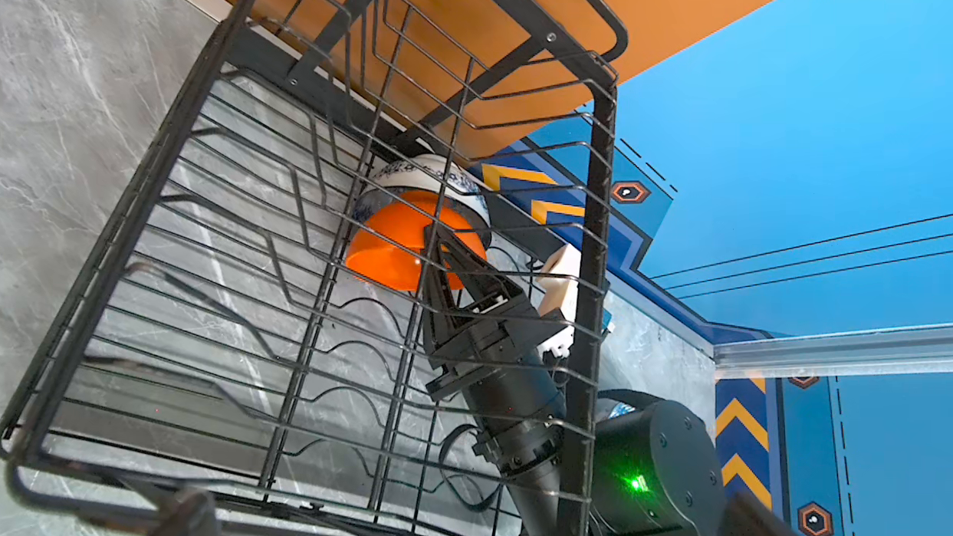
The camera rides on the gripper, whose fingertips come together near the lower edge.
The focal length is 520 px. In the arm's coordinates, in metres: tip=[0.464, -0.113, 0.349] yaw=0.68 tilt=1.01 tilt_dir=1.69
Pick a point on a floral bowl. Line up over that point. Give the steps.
Floral bowl: at (433, 175)
Going straight down, the gripper lands at: (131, 454)
Gap right in the picture: about 0.150 m
Gap up in the picture: about 0.186 m
Picture right, in the arm's axes = (cos(yaw), sin(yaw)) = (cos(0.68), sin(0.68)) = (0.778, 0.629)
Picture up, in the arm's axes = (-sin(yaw), cos(yaw)) = (-0.629, 0.778)
Move = gap right * picture right + gap up * picture up = 0.150 * (0.778, 0.629) + 0.186 * (-0.629, 0.778) = (0.000, 0.239) m
New position = tip + move = (0.464, -0.113) + (0.000, 0.239) = (0.464, 0.126) m
Length of the move = sqrt(0.000^2 + 0.239^2) = 0.239 m
Lined up before moving (within 0.02 m)? 0.239 >= 0.02, so no
